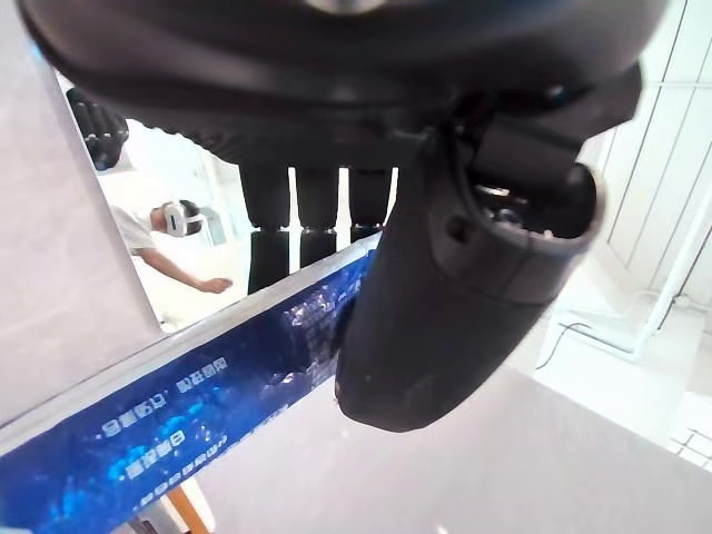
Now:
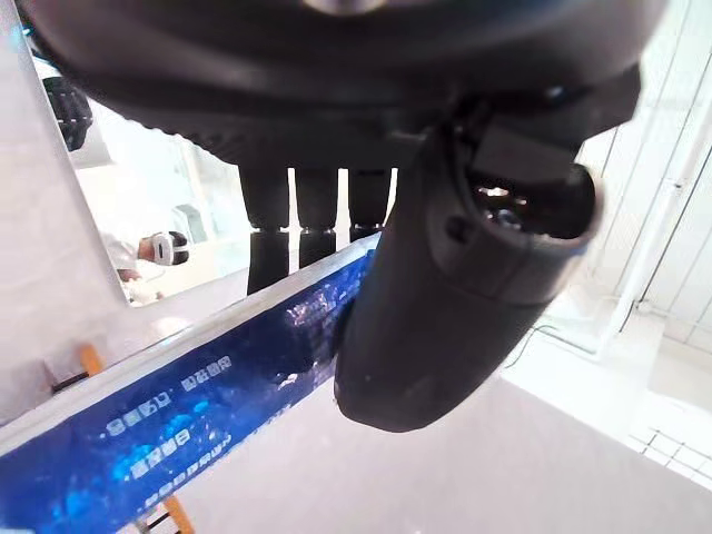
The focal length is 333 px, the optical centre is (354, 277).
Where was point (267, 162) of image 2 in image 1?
on the gripper
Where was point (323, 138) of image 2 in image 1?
on the gripper
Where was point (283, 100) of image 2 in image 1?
on the gripper
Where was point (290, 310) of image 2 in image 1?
moved
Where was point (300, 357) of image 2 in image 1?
on the gripper
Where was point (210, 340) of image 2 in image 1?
on the gripper
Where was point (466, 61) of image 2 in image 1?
on the gripper
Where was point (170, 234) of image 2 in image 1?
moved
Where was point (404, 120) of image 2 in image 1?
on the gripper
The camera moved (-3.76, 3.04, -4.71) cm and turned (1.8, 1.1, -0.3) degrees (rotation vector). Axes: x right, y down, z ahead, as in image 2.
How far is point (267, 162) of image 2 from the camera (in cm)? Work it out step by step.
Same point in image 1: it moves with the camera, so can't triangulate
Estimated depth: about 5.4 cm
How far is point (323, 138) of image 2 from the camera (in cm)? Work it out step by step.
Same point in image 1: it moves with the camera, so can't triangulate
Estimated depth: about 5.9 cm
